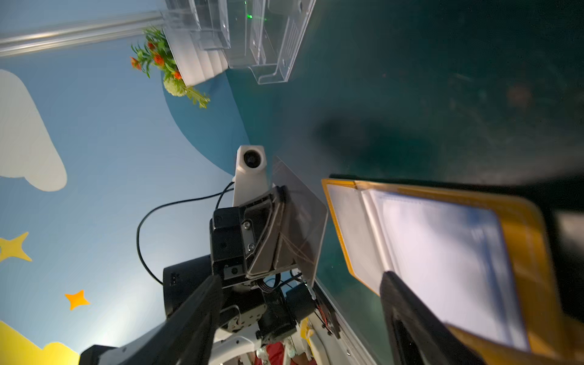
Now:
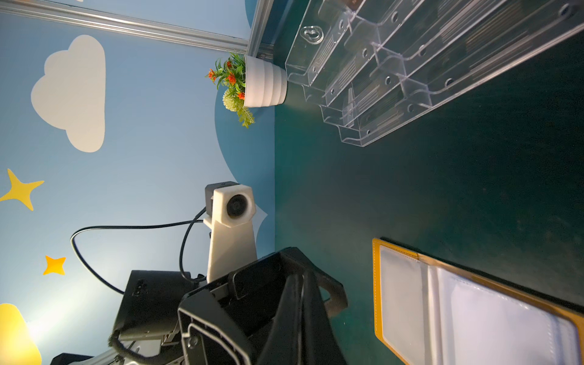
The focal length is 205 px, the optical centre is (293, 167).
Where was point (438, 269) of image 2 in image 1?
[370, 192]
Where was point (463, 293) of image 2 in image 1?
[392, 210]
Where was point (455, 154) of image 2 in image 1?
[351, 43]
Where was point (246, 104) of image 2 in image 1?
[188, 83]
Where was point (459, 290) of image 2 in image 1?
[388, 208]
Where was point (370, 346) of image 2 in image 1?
[353, 283]
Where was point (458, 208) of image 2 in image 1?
[371, 112]
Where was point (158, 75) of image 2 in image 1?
[91, 85]
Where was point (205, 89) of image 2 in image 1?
[147, 83]
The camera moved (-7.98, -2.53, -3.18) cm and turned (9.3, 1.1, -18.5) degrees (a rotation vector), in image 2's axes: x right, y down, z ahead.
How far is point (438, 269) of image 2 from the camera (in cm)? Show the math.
Same point in image 1: (370, 192)
Lens distortion: small
Without the rotation = (370, 192) rotated by (-9.3, -1.1, 18.5) degrees = (351, 250)
Parallax in x = 351 - 438 = -87 px
Pixels from centre = 351 - 293 = 58 px
Depth = (focal length * move right - pixels from centre * move ahead) / parallax = (205 * (-7.98) - 58 * (-3.18)) / (-87) = (-1635.9 - (-184.44)) / (-87) = -1451.46 / (-87) = 16.7 cm
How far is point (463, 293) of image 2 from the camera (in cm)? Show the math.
Same point in image 1: (392, 210)
Lens distortion: small, but non-square pixels can throw off triangulation
Depth by eye ~ 14.8 cm
